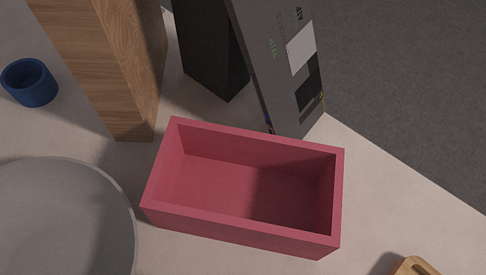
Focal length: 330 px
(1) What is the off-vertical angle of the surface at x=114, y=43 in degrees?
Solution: 0
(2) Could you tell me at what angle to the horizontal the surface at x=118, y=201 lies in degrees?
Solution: 62
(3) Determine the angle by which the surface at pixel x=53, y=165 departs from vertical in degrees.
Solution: 22
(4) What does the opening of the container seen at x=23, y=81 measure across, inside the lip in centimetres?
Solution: 4.0
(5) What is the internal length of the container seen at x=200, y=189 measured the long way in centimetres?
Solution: 14.5
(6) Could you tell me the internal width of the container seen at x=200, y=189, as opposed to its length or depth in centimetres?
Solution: 7.2
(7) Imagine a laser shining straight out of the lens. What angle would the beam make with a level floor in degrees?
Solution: 62
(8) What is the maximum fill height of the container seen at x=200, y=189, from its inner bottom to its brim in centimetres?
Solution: 6.4
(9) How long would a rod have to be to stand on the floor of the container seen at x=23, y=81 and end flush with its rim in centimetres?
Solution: 2.5
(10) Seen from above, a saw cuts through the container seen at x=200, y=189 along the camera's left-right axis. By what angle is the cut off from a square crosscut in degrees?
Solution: 84
